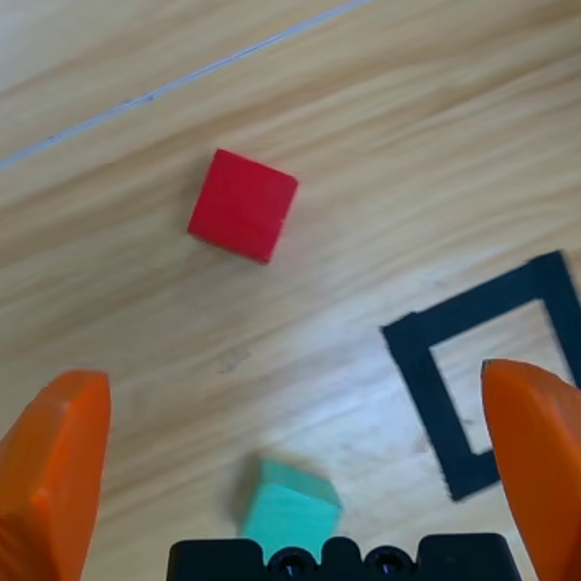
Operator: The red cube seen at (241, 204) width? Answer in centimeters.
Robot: I'd estimate 4.1 centimeters.
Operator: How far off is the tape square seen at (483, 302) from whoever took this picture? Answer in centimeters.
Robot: That's 33.5 centimeters.
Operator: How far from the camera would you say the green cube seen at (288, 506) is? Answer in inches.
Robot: Roughly 11.9 inches.
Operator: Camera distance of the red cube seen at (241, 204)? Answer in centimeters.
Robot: Looks like 28.8 centimeters.
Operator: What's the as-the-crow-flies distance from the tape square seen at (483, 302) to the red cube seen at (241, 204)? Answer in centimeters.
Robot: Looks like 13.8 centimeters.
